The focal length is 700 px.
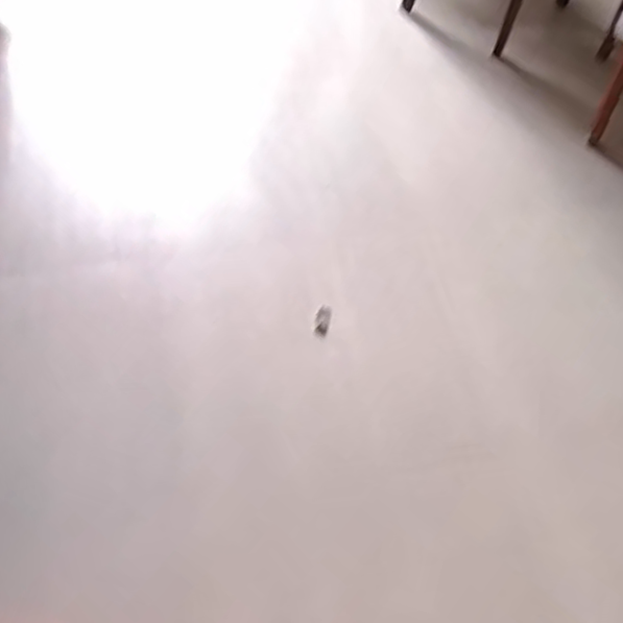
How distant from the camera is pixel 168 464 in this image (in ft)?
4.426

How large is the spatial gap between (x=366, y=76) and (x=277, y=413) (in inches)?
45.67

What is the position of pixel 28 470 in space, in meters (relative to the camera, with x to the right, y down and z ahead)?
(-0.489, 0.275, 1.218)

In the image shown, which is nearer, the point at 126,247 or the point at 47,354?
the point at 47,354

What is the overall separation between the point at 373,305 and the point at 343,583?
0.569 meters

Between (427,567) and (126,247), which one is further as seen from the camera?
(126,247)

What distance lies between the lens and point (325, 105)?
79.87 inches

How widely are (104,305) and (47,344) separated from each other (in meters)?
0.147

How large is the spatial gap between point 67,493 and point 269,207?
817mm

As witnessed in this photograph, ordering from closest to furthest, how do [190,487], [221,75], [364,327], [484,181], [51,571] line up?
[51,571] < [190,487] < [364,327] < [484,181] < [221,75]

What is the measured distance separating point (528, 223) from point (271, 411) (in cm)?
80.3

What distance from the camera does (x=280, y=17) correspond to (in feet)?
7.388

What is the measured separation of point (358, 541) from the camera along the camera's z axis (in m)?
1.327

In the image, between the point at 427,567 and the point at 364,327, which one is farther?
the point at 364,327

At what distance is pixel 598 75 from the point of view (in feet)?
6.977

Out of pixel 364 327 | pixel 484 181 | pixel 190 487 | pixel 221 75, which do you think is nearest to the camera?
pixel 190 487

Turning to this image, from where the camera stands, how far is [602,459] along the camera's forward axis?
1337 millimetres

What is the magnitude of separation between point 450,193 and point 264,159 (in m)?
0.491

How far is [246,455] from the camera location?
1.386 meters

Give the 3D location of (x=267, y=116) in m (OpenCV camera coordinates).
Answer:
(-0.122, -0.545, 1.968)

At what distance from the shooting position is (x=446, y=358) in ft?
4.736

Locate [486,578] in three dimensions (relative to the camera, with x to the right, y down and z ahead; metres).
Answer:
(0.324, 0.494, 1.284)

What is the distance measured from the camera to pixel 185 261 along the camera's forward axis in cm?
161.4
